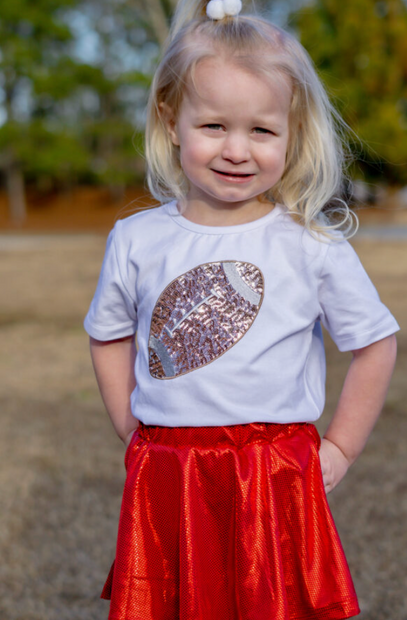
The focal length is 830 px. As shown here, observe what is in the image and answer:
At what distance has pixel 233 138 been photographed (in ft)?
4.80

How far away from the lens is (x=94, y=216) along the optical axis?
23715mm

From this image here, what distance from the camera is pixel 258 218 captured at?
5.08 feet

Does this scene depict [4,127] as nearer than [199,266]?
No

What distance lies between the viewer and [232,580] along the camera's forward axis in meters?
1.42

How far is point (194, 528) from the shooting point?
1412 millimetres

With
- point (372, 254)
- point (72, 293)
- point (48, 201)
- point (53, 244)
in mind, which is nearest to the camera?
point (72, 293)

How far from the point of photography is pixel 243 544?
4.59 ft

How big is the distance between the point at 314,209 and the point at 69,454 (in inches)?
102

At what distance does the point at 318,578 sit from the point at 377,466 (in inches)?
89.5

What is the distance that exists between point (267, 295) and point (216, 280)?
0.31 feet

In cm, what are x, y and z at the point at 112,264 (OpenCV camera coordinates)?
(-18, -9, 160)

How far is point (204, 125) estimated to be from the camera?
148cm

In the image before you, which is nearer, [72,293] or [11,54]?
[72,293]

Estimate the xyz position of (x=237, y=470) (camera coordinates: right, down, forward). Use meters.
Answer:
(0.06, 0.27, 1.41)

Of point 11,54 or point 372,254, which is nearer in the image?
point 372,254

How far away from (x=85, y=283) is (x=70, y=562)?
23.6ft

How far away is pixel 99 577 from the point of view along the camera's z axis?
272 cm

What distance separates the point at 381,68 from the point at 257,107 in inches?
759

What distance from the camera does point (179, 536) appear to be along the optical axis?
142 centimetres

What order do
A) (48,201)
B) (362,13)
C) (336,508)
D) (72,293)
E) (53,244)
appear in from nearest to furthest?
(336,508) → (72,293) → (53,244) → (362,13) → (48,201)

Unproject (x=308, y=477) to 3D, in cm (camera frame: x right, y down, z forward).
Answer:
(18, 29, 146)

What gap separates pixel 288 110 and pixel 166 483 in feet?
2.32
